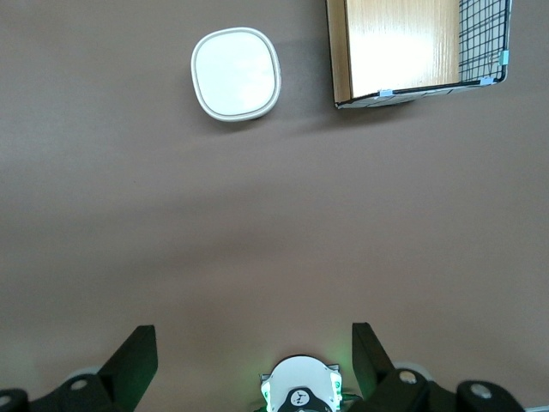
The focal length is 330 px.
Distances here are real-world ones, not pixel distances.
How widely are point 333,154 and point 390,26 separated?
26.4 cm

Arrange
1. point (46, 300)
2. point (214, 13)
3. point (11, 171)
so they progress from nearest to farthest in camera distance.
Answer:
point (214, 13)
point (11, 171)
point (46, 300)

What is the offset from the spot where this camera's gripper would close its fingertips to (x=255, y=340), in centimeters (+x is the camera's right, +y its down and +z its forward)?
(-4.4, 25.6, 60.8)

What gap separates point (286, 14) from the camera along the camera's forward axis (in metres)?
0.601

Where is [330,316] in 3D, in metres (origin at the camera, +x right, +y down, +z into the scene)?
(0.119, 0.249, 0.748)

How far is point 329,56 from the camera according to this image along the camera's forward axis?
24.38 inches

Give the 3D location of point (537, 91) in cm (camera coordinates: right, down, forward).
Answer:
(50.0, -22.2, 63.2)

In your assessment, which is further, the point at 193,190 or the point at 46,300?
the point at 46,300

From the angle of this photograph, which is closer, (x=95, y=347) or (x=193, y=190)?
(x=193, y=190)

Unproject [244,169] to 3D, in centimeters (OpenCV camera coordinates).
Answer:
(-6.8, -7.5, 66.9)

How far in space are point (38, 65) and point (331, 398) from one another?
892mm

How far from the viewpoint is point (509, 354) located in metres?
0.774

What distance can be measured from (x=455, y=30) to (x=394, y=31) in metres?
0.083

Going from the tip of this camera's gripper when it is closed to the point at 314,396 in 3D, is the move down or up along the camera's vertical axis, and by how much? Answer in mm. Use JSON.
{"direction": "down", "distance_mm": 345}

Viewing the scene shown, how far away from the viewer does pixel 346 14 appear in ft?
1.441

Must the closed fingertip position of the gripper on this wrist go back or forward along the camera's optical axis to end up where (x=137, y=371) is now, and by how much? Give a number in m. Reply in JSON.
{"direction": "back", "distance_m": 0.035}

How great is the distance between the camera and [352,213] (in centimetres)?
69.1

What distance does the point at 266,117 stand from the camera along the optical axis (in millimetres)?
644

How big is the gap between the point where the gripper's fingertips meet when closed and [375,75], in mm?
411

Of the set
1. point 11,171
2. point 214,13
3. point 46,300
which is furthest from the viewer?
point 46,300

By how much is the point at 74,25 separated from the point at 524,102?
2.845 feet

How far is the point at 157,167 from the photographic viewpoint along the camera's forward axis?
668 millimetres

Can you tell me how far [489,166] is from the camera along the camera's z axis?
0.667 meters

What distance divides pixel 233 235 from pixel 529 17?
69.6 cm

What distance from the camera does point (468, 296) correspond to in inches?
29.02

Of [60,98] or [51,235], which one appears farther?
[51,235]

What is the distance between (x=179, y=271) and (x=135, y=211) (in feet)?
0.522
